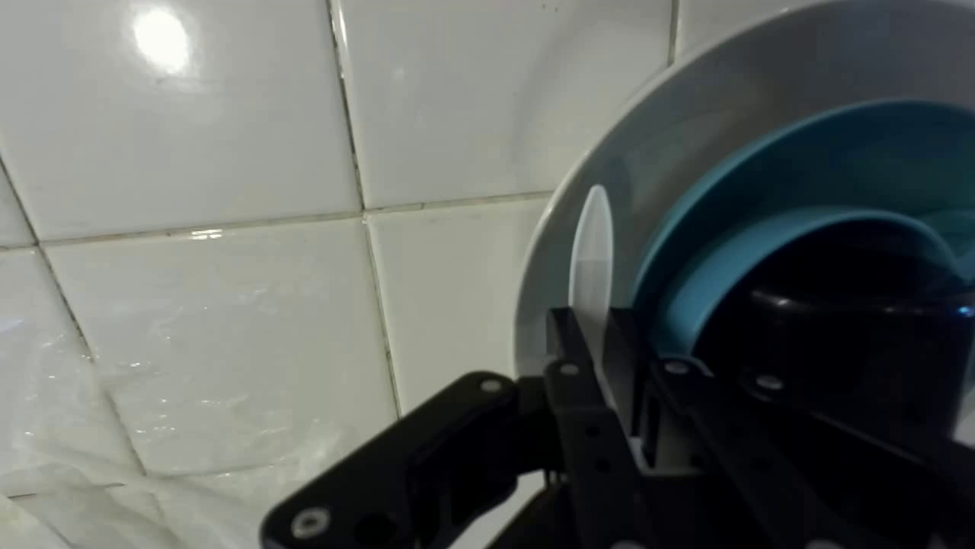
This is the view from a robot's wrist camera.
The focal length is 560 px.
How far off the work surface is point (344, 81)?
0mm.
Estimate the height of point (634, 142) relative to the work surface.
25mm.
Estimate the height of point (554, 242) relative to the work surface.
30mm.
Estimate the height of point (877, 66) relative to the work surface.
15mm.
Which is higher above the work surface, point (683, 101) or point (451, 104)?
Point (683, 101).
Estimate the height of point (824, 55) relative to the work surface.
20mm.
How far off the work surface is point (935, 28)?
21mm.
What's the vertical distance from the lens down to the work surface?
198mm.
